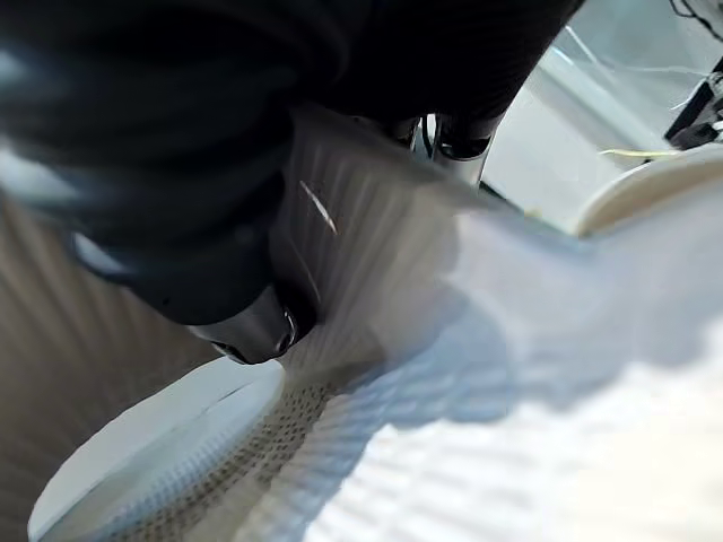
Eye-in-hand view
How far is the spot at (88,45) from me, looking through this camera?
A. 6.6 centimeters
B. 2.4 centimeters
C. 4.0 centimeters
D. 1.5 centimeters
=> C
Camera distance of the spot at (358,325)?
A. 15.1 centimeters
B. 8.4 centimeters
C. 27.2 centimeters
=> B
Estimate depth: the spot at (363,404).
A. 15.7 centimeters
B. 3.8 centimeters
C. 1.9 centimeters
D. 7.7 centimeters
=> D
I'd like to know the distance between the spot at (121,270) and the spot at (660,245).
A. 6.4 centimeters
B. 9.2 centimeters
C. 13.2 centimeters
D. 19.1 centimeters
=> B
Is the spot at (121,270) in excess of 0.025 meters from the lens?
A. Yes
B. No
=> A
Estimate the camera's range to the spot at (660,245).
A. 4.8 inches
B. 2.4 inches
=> B
